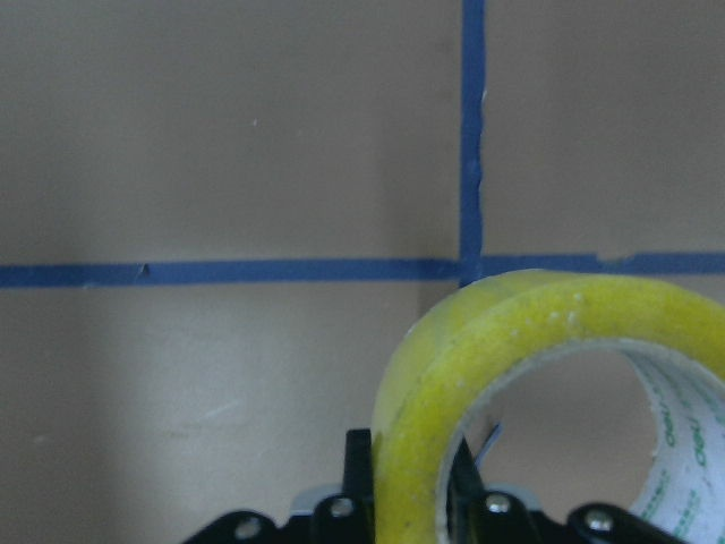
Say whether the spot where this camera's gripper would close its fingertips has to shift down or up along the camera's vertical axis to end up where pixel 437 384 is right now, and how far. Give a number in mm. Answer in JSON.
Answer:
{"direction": "up", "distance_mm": 31}

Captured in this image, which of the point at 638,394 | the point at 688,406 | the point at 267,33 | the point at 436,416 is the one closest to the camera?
the point at 436,416

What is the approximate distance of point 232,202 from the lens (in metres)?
0.217

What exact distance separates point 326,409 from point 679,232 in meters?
0.167

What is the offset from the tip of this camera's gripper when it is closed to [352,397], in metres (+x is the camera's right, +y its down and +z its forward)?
(-0.017, -0.004, 0.067)

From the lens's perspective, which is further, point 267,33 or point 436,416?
point 267,33

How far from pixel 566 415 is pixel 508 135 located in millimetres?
123

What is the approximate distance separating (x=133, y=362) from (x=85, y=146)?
91mm

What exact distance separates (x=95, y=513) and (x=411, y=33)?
0.247 meters

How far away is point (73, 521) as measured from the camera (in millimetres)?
234

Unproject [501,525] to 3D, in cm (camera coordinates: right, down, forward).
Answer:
(2.8, 5.1, 10.6)

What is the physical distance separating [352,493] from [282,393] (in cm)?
11.1

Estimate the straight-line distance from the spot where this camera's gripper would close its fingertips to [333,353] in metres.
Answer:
0.074

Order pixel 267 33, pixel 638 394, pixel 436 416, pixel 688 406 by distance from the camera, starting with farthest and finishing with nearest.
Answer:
pixel 638 394, pixel 267 33, pixel 688 406, pixel 436 416

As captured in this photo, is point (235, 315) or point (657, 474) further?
point (235, 315)

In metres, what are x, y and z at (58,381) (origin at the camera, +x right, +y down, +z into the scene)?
(-0.132, 0.046, 0.226)

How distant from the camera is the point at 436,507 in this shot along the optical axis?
5.05 inches

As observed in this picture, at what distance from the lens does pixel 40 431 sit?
228mm

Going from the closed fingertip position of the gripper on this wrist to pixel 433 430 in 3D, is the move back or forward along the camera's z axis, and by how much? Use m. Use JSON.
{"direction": "back", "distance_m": 0.033}

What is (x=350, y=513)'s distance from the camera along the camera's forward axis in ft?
0.364

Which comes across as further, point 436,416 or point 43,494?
point 43,494

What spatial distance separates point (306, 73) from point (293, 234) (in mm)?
65

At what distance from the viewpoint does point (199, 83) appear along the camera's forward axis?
0.691 feet

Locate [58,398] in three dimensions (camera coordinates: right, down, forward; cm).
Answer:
(-13.2, 5.4, 22.7)

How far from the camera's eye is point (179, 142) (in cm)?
21.3

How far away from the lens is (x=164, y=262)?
220mm

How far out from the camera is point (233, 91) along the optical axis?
0.693 feet
